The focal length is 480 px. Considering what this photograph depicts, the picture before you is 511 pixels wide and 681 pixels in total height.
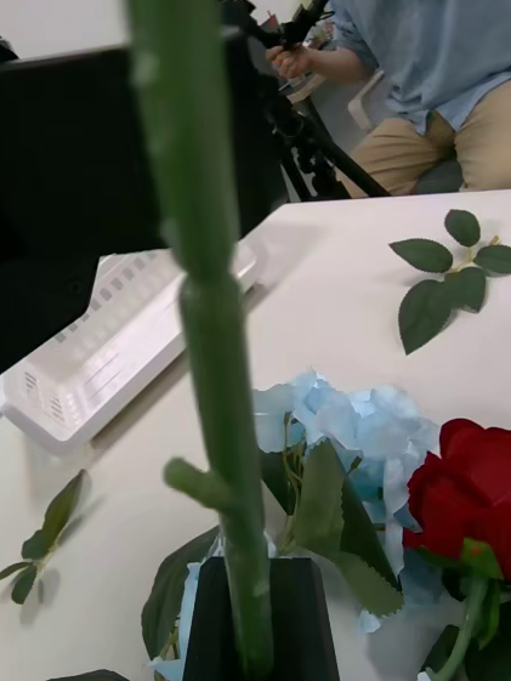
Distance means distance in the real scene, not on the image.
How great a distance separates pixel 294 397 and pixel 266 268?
41.5cm

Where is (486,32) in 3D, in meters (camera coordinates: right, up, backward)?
(0.471, 0.631, -0.960)

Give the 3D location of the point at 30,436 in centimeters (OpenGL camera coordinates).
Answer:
(-26.1, -11.1, -55.0)

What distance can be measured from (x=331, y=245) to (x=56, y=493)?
45.4 centimetres

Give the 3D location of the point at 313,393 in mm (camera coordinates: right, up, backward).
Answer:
(34, -31, -281)

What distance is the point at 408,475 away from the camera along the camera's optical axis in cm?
24.5

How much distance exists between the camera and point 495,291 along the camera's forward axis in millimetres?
390

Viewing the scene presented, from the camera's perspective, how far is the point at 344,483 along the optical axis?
0.705 ft

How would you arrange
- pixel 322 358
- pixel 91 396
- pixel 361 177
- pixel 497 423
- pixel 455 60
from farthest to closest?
pixel 361 177, pixel 455 60, pixel 91 396, pixel 322 358, pixel 497 423

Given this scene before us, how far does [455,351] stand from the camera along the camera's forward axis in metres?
0.37

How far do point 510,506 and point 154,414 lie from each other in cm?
43.3

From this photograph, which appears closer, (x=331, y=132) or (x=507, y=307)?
(x=507, y=307)

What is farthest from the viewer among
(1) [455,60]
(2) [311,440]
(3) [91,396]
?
(1) [455,60]

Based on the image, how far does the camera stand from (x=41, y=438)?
0.55m

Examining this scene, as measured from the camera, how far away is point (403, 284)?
1.536 feet

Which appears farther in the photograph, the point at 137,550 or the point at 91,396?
the point at 91,396

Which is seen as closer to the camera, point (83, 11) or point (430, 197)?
point (430, 197)

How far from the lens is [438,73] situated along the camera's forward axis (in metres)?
1.03

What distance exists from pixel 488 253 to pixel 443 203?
13.8cm

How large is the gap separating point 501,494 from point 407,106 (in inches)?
45.68

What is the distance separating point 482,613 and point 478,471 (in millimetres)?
63

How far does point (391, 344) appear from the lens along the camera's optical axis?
0.42 meters

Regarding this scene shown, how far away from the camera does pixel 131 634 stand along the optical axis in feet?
1.15
